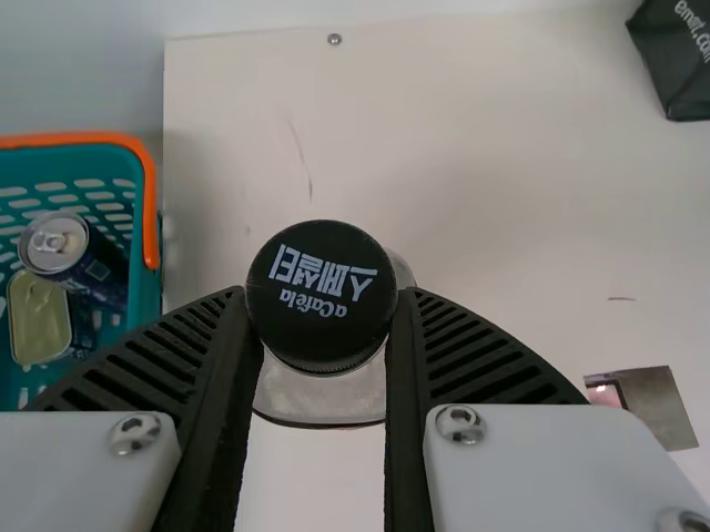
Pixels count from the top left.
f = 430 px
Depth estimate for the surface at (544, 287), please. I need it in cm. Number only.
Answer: 35.3
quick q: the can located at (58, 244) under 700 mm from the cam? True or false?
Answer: true
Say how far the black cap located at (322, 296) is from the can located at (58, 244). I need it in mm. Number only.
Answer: 324
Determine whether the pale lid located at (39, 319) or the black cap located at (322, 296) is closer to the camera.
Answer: black cap
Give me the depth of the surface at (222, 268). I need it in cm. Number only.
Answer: 35.3
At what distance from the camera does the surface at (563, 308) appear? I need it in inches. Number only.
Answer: 13.7
